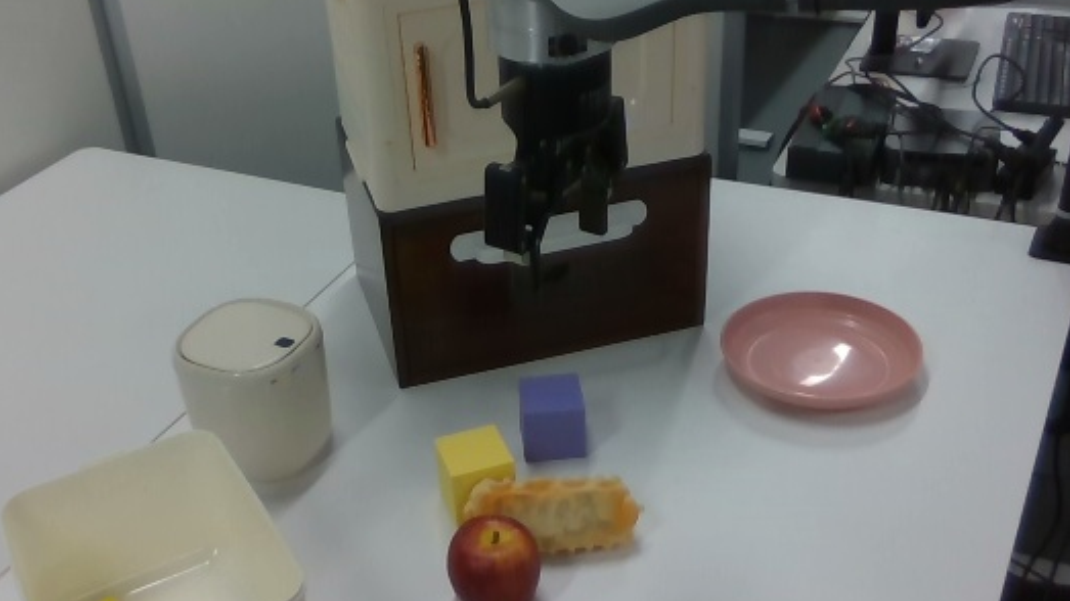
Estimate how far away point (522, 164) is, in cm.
82.6
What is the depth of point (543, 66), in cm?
83.7
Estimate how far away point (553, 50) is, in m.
0.782
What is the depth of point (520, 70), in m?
0.810
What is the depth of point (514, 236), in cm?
83.2
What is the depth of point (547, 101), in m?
0.809
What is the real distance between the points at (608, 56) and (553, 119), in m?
0.055
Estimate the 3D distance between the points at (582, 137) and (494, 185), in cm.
8.3
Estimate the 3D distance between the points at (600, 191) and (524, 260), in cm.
9.9
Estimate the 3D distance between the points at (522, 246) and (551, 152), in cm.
6.6
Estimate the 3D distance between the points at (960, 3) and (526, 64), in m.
0.304
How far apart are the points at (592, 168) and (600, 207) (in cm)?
4.2
